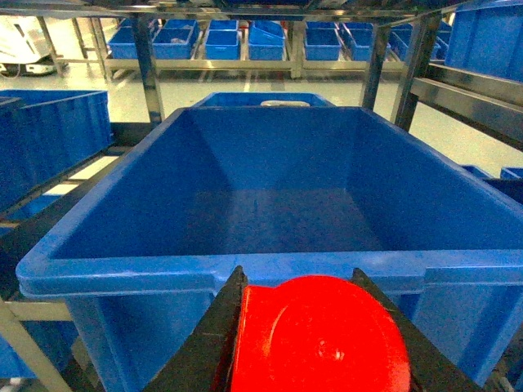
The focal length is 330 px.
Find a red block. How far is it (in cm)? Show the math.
Location: (319, 335)
Edges: (238, 333), (400, 333)
Span in the image = 400 − 238 = 162 px
Physical span ≈ 3.2 cm
Depth = focal length × physical span ÷ span in the image = 330 × 3.2 ÷ 162 = 6.5 cm
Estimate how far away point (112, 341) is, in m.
0.20
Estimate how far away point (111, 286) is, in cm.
17.8
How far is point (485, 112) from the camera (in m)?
0.66
